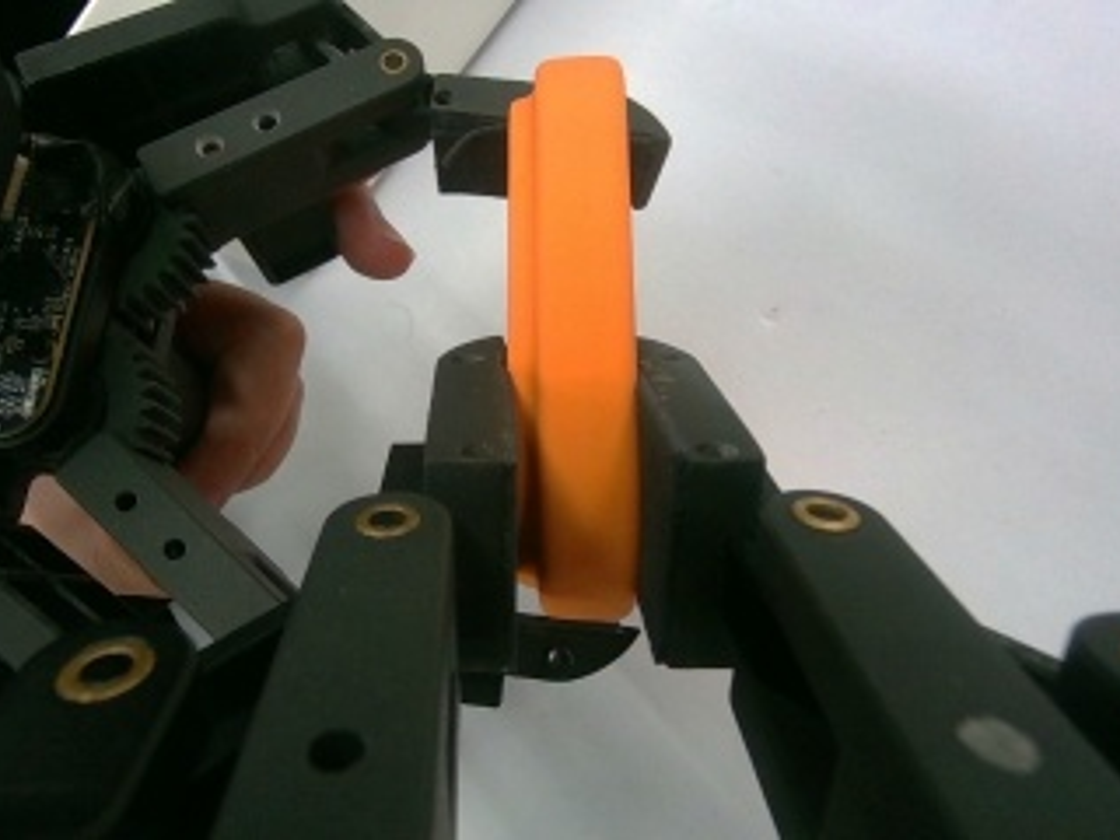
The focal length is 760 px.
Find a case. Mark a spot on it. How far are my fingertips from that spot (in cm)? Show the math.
Where the fingertips would meet: pixel (566, 464), depth ≈ 11.2 cm
Case: pixel (572, 330), depth ≈ 9.7 cm
Ahead = object depth − fingertip depth = 9.7 − 11.2 = -1.5 cm
Right of the fingertips ≈ 0.0 cm
Down from the fingertips ≈ -1.8 cm
Total distance = √(ahead² + right² + down²) = √((-1.5)² + 0.0² + (-1.8)²) = 2.3 cm
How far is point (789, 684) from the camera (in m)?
0.07
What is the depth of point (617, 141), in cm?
10.5
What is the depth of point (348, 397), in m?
0.32
